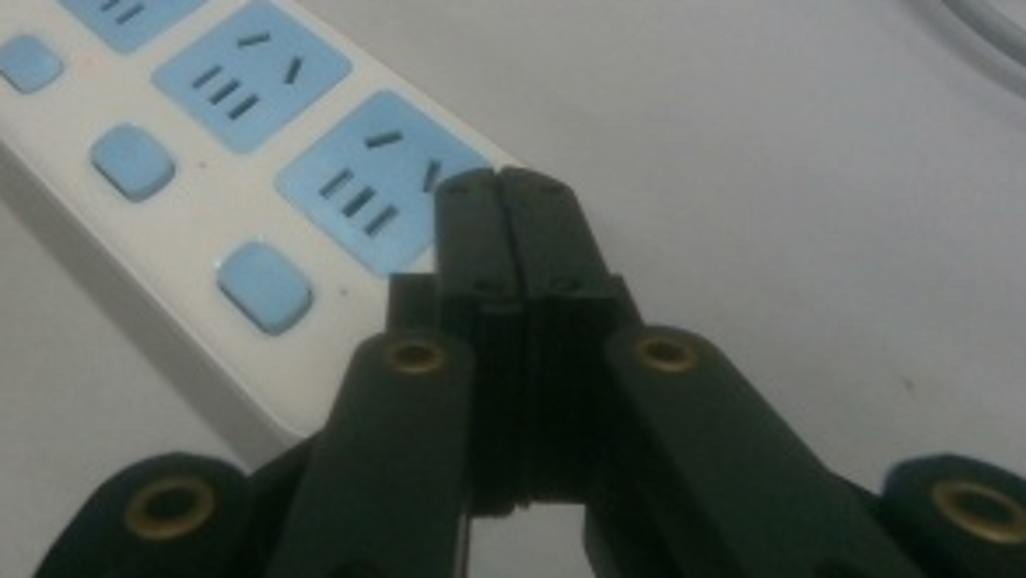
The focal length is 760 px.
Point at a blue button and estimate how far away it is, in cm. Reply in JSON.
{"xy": [264, 281], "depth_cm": 14.4}
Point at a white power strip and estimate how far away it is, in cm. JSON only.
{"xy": [232, 145], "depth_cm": 16.1}
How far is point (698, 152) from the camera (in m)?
0.195
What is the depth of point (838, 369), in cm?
16.6
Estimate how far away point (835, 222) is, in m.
0.185
